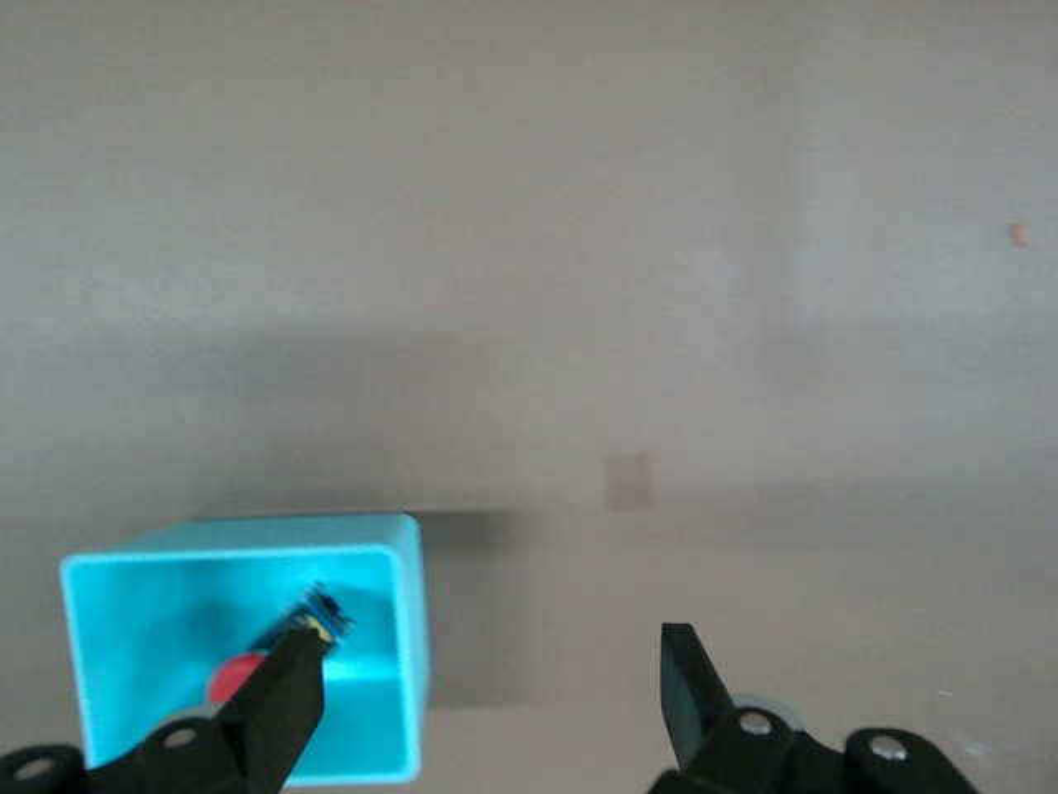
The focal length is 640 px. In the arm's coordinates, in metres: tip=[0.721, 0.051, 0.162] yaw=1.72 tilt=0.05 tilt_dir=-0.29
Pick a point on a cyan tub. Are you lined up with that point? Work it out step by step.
Cyan tub: at (164, 606)
Going straight down, the gripper lands at: (521, 480)
Error right in the picture: about -0.184 m
Error up in the picture: about -0.058 m
Picture right, in the arm's axes = (cos(yaw), sin(yaw)) = (cos(1.72), sin(1.72)) = (-0.149, 0.989)
Picture up, in the arm's axes = (-sin(yaw), cos(yaw)) = (-0.989, -0.149)
Move = error right * picture right + error up * picture up = -0.184 * (-0.149, 0.989) + (-0.058) * (-0.989, -0.149) = (0.085, -0.173) m
Goal = tip + move = (0.721, 0.051) + (0.085, -0.173) = (0.806, -0.122) m
Distance to move = sqrt(0.085^2 + (-0.173)^2) = 0.193 m
Lined up (within 0.02 m)? 0.193 >= 0.02, so no
